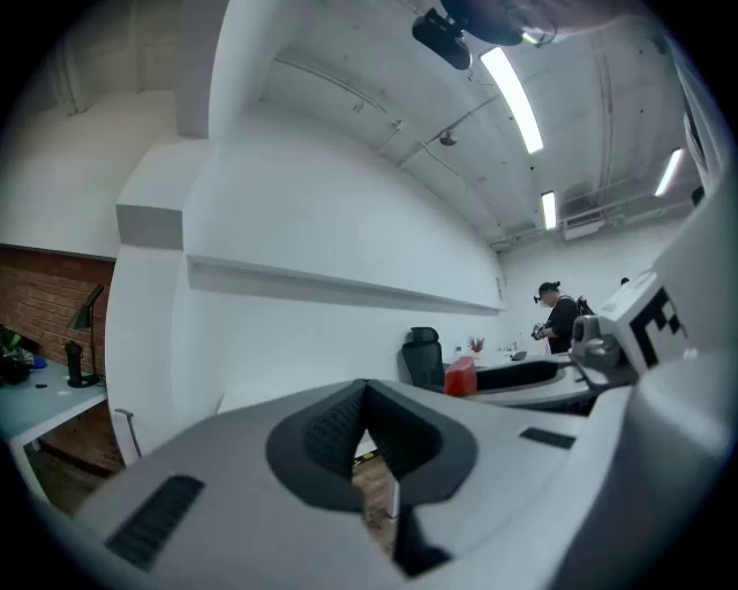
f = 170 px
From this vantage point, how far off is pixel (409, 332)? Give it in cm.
Roughly 169 centimeters.
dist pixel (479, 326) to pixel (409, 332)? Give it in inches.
About 81 inches, straight-line.
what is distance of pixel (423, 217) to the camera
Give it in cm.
About 204 centimeters from the camera.
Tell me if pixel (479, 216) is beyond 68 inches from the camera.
yes
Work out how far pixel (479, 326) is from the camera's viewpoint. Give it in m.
I'd say 2.92 meters.
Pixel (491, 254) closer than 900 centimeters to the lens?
yes
